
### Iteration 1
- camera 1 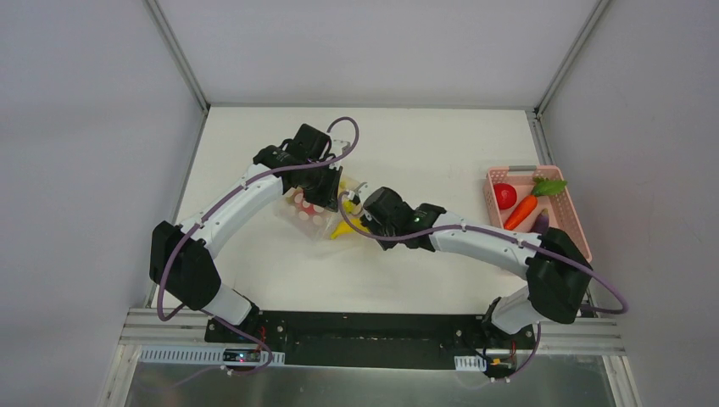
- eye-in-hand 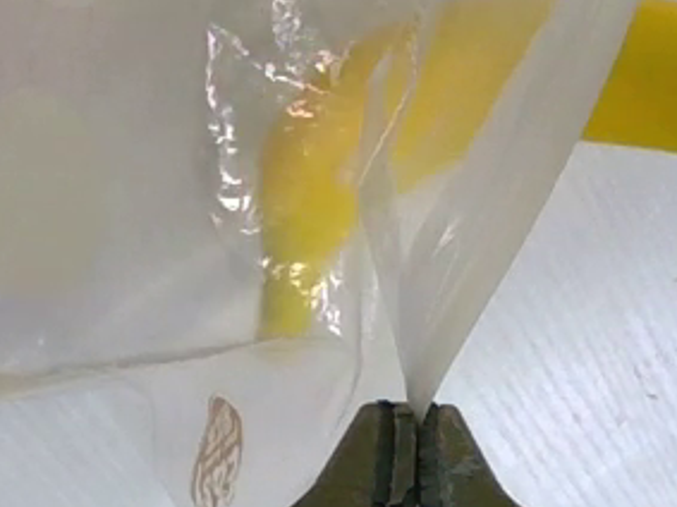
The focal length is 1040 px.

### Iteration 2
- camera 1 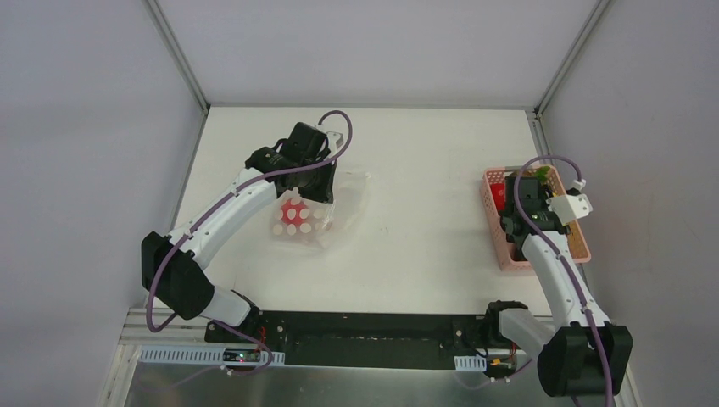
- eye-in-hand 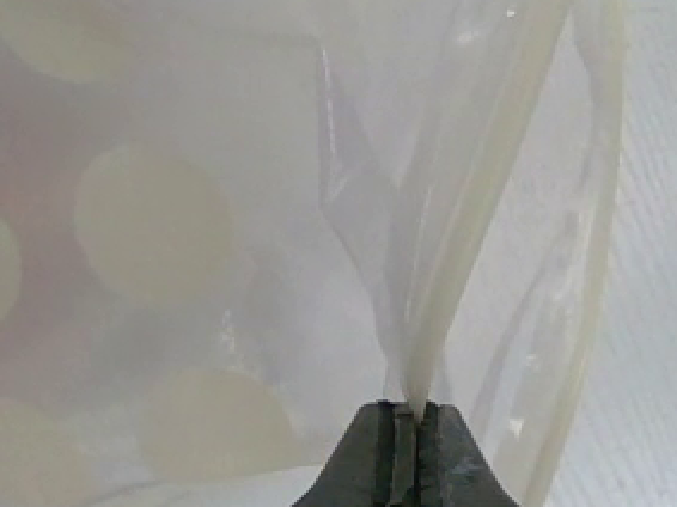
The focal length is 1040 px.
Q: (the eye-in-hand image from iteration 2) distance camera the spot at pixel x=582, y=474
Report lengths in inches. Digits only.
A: 13.7
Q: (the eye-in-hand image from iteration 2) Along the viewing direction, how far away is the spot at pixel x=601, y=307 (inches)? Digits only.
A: 13.1
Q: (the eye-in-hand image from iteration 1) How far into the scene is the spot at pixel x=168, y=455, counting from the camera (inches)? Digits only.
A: 12.4
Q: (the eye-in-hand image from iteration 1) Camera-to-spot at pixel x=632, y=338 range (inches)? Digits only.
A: 13.1
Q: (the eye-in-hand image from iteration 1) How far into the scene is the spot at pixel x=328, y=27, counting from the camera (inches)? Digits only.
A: 11.0
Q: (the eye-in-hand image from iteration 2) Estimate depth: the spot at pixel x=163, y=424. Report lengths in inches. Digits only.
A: 13.2
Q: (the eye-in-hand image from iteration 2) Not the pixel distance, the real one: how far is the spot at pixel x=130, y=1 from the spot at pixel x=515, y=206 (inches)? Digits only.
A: 5.1
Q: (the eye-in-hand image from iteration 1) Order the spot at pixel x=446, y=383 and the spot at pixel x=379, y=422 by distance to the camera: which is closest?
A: spot at pixel x=379, y=422
